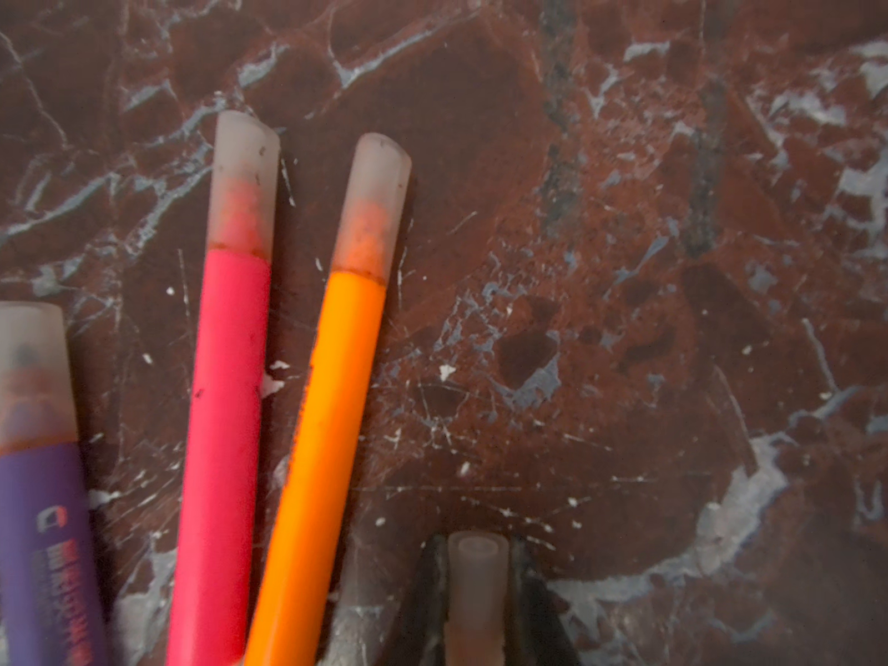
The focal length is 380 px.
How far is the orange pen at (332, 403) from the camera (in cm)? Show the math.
Physical size ≈ 1.4 cm
Opposite edges: (303, 398), (363, 409)
Size in pixels = √((363 − 303)² + (409 − 398)²) = 61 px
Depth = focal length × physical size ÷ size in pixels = 380 × 1.4 ÷ 61 = 8.7 cm
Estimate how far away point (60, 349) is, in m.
0.101
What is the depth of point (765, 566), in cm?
9.8
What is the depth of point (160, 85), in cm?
11.5
